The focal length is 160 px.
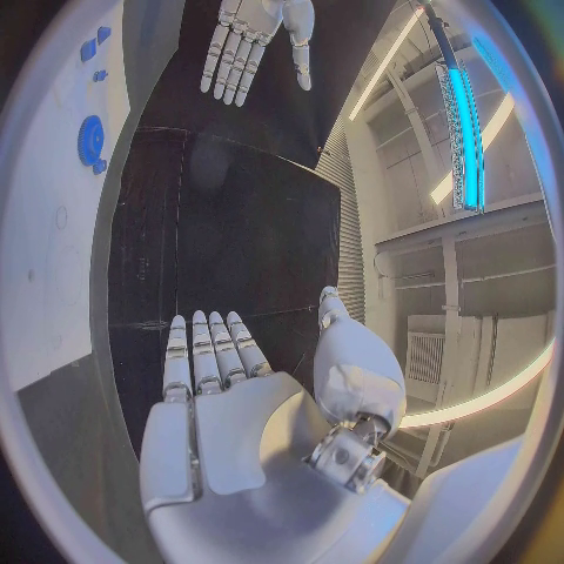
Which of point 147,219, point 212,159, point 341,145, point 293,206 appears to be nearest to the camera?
point 147,219

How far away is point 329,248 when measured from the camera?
1.14 meters

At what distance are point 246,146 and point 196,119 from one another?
0.31 m

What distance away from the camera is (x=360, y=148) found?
1.67 metres

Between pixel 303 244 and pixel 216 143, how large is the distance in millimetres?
714

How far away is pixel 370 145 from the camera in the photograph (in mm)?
1851

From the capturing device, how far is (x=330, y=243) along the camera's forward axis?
3.758 feet

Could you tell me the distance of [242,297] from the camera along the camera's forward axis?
79.8cm

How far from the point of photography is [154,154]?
53.1 cm

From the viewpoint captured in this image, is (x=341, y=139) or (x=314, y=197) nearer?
(x=314, y=197)

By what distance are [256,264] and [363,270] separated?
1159 mm

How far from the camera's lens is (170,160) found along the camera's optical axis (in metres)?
0.59

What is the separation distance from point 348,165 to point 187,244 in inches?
67.67

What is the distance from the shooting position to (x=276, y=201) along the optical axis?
907 mm

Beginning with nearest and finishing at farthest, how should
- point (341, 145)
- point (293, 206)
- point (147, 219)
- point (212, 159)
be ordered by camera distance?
point (147, 219) < point (212, 159) < point (293, 206) < point (341, 145)

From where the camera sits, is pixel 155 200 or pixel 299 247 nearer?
pixel 155 200

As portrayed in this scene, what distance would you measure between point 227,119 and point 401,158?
254.5cm

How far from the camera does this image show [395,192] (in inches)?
75.04

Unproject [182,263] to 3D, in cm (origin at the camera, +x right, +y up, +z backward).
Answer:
(-43.3, 6.6, -65.8)

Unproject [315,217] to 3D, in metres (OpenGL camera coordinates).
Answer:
(0.271, 0.357, -1.064)

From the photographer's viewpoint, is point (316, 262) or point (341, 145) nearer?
point (316, 262)

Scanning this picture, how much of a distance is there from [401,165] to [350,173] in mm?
1230

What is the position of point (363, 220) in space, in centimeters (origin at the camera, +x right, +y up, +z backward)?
(93.9, 53.1, -152.5)
